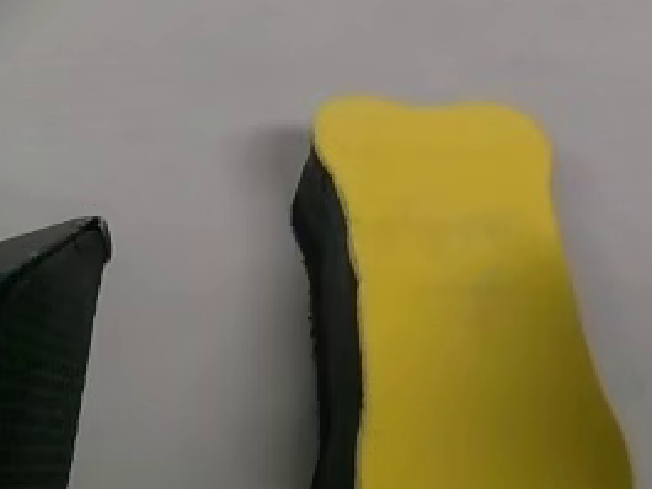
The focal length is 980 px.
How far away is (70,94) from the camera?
0.164m

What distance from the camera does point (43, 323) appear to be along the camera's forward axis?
8.3cm

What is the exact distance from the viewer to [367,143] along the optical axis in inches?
5.68

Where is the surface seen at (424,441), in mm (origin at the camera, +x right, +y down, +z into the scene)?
(12, 23, 118)

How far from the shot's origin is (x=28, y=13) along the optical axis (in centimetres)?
17.2

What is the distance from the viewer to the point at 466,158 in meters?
0.146

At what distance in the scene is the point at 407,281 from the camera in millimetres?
131

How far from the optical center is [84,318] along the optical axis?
9.7 cm

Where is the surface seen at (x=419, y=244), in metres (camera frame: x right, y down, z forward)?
(0.013, 0.000, 0.135)

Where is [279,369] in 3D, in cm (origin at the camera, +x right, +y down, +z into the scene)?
(-0.7, 1.8, 14.1)

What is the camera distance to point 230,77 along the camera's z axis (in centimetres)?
17.3

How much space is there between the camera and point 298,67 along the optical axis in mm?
178
